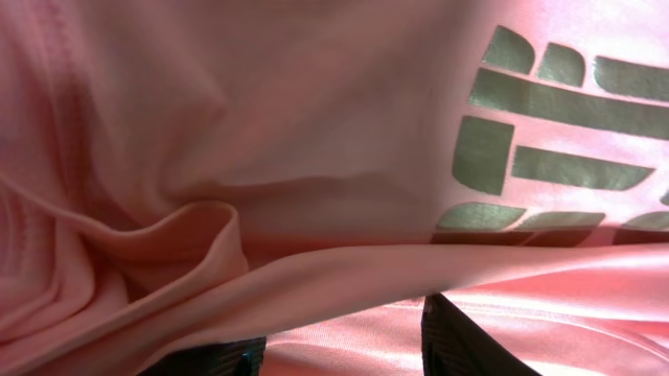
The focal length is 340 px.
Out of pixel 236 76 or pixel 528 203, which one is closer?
pixel 236 76

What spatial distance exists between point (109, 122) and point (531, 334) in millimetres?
156

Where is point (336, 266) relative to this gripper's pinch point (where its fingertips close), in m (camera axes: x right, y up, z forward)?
(0.000, 0.012, 0.001)

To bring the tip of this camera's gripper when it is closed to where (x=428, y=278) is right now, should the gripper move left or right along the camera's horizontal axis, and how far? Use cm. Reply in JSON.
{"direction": "right", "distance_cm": 2.8}

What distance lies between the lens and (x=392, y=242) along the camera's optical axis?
4.09 inches

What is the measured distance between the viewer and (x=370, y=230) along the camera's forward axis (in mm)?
101

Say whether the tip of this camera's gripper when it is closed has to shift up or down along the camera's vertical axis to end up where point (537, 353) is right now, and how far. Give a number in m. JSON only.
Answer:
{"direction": "down", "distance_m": 0.031}

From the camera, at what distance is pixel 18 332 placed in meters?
0.083

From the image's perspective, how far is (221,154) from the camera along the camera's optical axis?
0.086 metres

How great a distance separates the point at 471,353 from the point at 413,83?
6.5 centimetres

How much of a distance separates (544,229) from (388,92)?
0.234 feet

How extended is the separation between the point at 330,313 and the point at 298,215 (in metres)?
0.030

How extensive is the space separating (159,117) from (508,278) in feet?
0.378

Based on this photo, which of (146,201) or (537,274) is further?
(537,274)

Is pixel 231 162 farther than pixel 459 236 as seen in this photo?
No

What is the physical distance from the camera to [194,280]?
0.087 meters

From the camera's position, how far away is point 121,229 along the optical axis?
89 millimetres

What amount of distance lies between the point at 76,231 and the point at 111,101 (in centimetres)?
3.4

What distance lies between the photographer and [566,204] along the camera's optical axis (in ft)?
0.359

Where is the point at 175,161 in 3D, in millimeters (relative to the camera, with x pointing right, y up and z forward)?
(-41, 7, 86)

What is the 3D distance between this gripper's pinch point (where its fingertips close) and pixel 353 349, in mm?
29

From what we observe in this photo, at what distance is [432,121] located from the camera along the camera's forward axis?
0.094m

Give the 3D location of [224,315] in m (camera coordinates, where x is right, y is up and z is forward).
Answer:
(-0.027, -0.031, 0.081)

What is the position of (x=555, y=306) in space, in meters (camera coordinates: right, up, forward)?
(0.080, -0.043, 0.123)

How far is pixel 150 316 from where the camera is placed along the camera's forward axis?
0.288 ft
